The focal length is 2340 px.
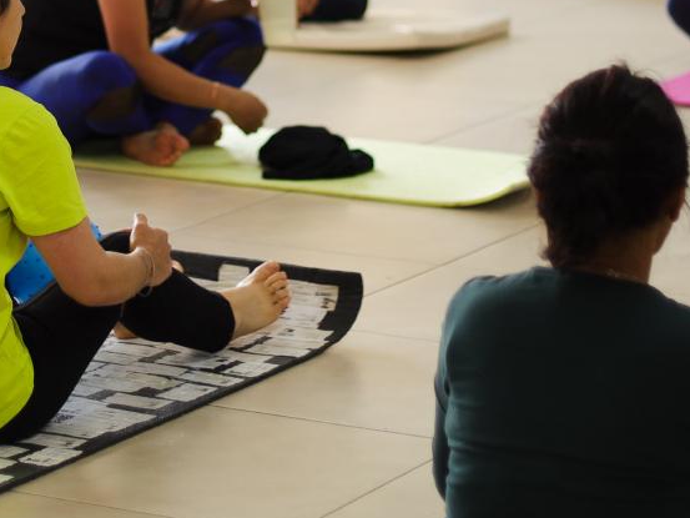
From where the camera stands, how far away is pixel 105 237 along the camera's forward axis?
11.1 feet

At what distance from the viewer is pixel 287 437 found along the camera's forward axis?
3262mm

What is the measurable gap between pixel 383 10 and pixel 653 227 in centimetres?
515

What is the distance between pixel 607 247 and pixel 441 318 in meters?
1.79

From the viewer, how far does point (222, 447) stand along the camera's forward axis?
3.21m

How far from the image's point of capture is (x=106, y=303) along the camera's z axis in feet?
10.3

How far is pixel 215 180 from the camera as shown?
495 cm

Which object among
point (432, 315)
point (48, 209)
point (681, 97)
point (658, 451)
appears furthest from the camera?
point (681, 97)

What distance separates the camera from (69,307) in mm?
3171

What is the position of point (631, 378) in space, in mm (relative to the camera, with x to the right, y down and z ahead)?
(253, 106, 2100)

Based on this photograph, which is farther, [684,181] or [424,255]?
[424,255]

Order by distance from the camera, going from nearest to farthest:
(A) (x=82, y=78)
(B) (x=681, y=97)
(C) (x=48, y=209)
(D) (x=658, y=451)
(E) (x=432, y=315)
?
1. (D) (x=658, y=451)
2. (C) (x=48, y=209)
3. (E) (x=432, y=315)
4. (A) (x=82, y=78)
5. (B) (x=681, y=97)

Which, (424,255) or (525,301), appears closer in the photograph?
(525,301)

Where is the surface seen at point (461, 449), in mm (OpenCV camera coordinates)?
(107, 176, 2189)

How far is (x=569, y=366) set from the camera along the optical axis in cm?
212

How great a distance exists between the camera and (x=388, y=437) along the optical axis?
3277 millimetres

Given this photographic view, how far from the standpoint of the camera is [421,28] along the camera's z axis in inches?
266

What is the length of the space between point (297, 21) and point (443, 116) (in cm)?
123

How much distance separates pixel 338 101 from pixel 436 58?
779 millimetres

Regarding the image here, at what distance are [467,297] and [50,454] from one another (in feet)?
3.49

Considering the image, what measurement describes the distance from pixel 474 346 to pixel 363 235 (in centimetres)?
233

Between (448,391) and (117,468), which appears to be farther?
(117,468)

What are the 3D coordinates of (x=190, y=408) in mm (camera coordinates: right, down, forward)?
(-222, 214, 3356)
